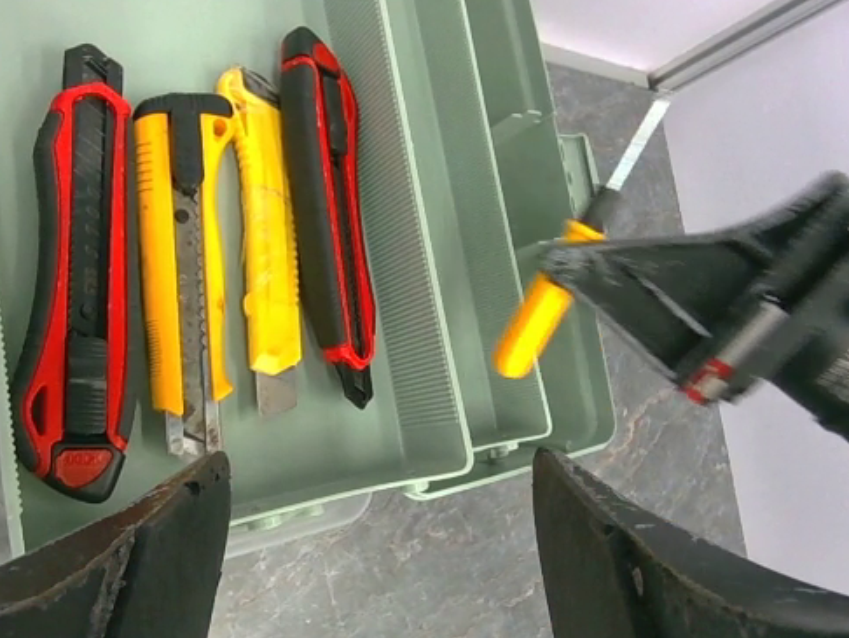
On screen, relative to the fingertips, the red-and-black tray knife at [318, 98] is higher.
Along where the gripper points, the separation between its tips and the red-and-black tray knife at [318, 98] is 7.5 inches.
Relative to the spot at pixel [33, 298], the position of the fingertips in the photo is lower.
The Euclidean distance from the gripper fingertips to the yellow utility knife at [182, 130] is 6.7 inches.
